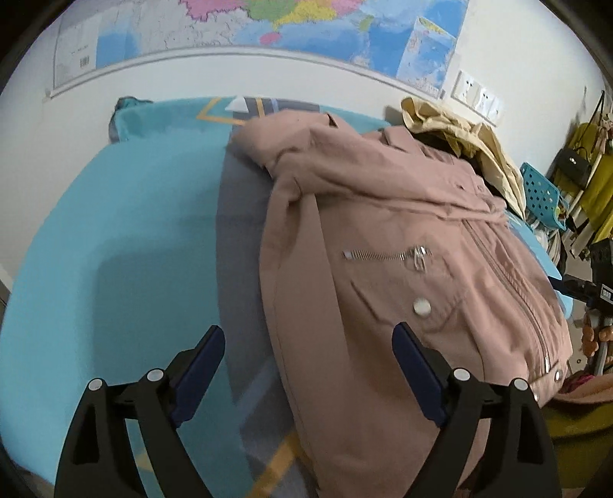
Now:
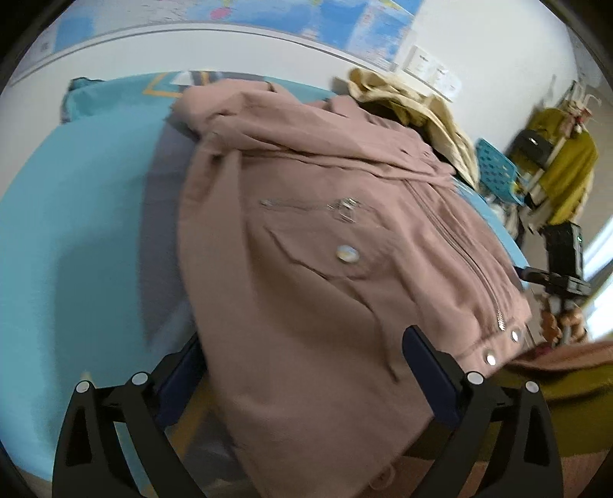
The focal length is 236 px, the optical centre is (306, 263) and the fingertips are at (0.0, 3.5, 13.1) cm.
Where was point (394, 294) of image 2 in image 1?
[463, 347]
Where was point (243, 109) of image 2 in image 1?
[311, 146]
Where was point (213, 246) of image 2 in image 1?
[305, 305]
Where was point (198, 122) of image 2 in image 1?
[266, 158]
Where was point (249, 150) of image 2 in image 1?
[322, 193]
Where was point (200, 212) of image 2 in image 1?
[284, 264]
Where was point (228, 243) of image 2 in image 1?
[320, 303]
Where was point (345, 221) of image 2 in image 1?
[417, 272]
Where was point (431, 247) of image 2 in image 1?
[491, 294]
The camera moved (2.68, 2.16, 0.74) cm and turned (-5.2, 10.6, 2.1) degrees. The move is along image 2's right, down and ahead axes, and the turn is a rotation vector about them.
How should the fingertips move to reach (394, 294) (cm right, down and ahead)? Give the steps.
Same point in image 1: (463, 347)
Lens distortion: too large to triangulate
Depth by eye ≈ 14.4 cm
Right of the camera ≈ 5.7 cm
Down from the camera ≈ 2.0 cm
Offset = (right, down, depth) - fingertips = (5.7, 2.0, 14.4) - (0.0, 3.5, 13.1) = (5.7, -1.5, 1.3) cm
Between the fingers? no
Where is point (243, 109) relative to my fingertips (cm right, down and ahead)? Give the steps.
Same point in image 1: (311, 146)
Lens distortion: too large to triangulate
Depth by eye ≈ 21.2 cm
Right of the camera ≈ -6.9 cm
Down from the camera ≈ -16.9 cm
Offset = (right, down, depth) - fingertips = (-6.9, -16.9, 21.2) - (0.0, 3.5, 13.1) = (-6.9, -20.4, 8.1) cm
Between the fingers? no
